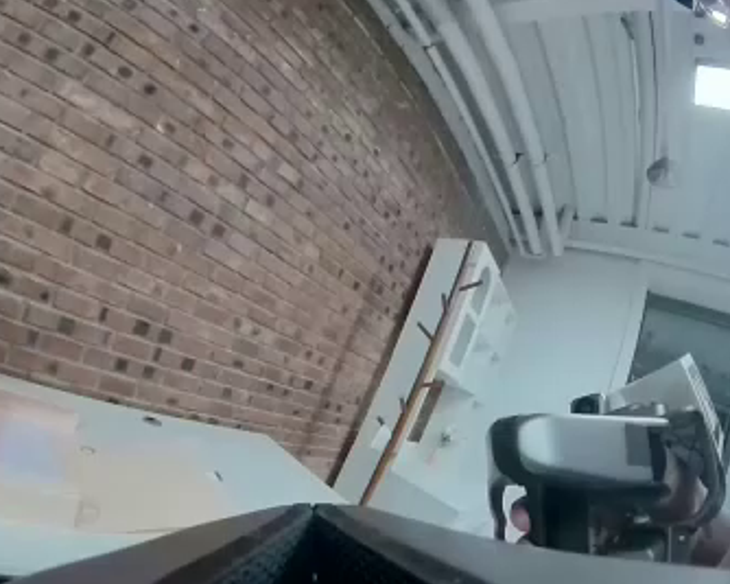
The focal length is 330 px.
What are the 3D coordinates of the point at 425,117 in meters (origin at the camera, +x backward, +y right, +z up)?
(-1.705, 0.331, 0.928)

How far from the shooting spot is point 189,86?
800 mm

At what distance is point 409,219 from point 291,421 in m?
1.125

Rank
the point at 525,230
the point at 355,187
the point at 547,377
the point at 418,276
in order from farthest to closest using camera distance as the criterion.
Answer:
the point at 525,230, the point at 547,377, the point at 418,276, the point at 355,187

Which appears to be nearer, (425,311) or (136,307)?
(136,307)

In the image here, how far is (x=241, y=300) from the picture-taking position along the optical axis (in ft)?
3.374

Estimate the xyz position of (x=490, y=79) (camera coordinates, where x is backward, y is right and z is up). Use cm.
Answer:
(-160.1, 67.0, 110.8)

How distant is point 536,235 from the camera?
2477 mm

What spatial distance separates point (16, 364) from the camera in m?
0.527

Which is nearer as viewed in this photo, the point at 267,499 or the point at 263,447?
the point at 267,499

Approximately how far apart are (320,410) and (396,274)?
0.757 m

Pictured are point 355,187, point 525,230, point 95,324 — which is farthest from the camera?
point 525,230

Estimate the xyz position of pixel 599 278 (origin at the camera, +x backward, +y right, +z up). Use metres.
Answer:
(-2.463, 1.887, 0.153)

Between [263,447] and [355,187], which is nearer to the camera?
[263,447]

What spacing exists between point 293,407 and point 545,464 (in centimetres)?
126.8

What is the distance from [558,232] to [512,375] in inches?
44.10

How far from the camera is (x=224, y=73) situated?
2.863ft

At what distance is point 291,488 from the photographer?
744 mm

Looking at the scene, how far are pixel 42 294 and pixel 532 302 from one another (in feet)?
9.538

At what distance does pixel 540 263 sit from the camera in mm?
2715

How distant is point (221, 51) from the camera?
0.853 meters

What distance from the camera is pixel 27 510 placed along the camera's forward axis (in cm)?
22.4

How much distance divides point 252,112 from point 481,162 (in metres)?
1.652
